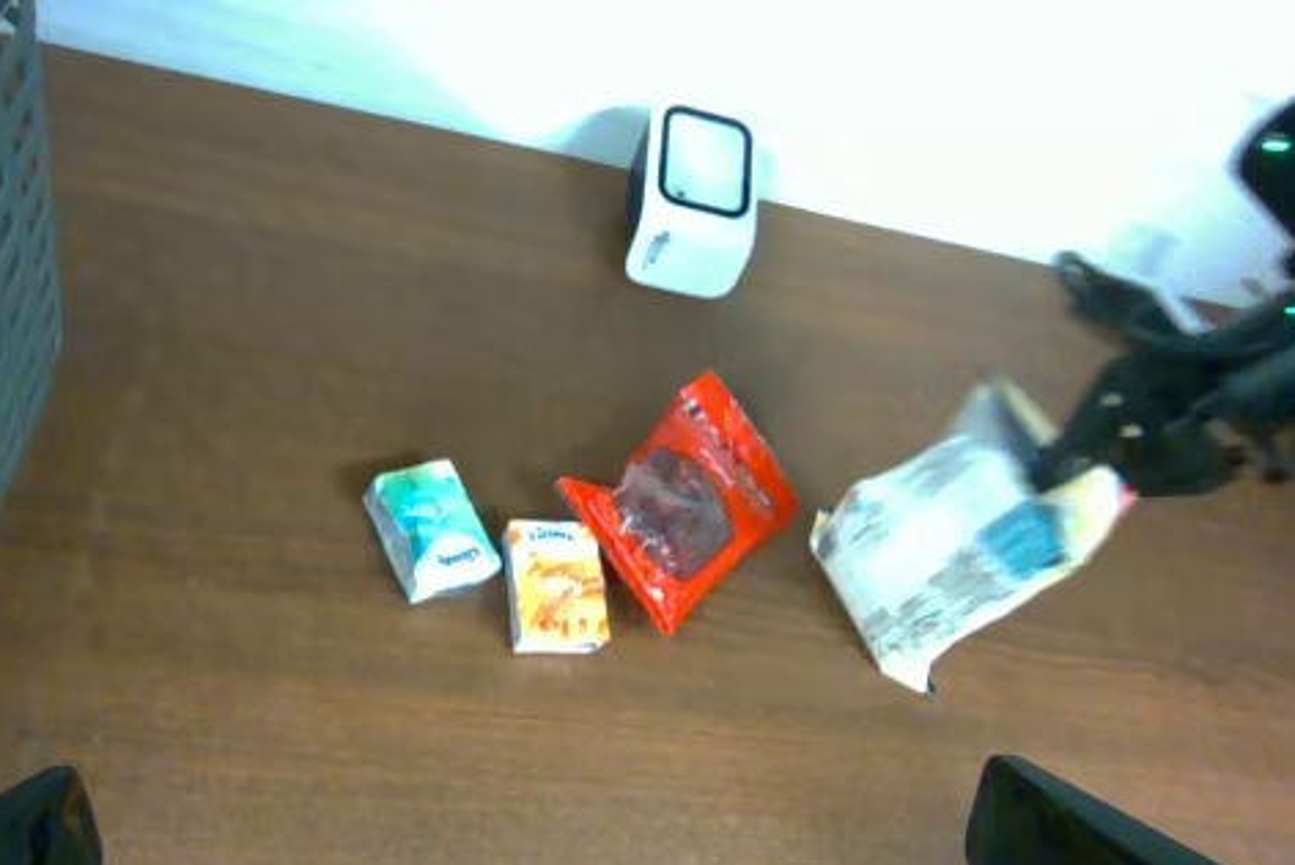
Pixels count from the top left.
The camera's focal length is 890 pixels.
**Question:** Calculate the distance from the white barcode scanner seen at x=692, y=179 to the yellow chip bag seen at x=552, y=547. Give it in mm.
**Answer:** ~318 mm

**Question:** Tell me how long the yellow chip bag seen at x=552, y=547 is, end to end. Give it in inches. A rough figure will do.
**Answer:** ~3 in

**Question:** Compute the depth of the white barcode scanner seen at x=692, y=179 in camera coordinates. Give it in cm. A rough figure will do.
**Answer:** ~66 cm

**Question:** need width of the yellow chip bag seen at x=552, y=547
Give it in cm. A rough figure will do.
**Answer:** ~5 cm

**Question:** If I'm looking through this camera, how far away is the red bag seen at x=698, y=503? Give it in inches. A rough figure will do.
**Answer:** ~22 in

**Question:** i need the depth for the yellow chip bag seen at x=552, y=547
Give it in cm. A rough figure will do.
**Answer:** ~51 cm

